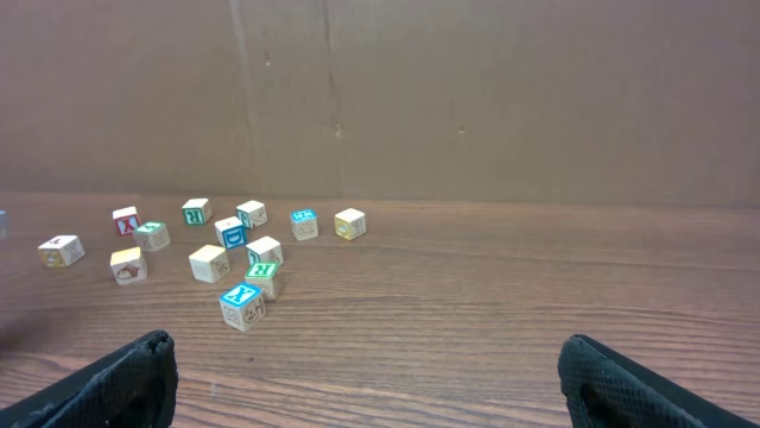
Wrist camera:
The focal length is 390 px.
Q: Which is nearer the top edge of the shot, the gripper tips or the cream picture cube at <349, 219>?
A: the cream picture cube at <349, 219>
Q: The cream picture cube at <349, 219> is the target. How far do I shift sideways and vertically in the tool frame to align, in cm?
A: 3.8 to the left and 15.1 down
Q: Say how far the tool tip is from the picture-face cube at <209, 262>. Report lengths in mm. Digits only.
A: 388
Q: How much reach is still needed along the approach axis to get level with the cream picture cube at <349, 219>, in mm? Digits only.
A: 392
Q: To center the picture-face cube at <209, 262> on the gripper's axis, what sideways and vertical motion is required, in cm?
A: 19.0 to the left and 16.0 down
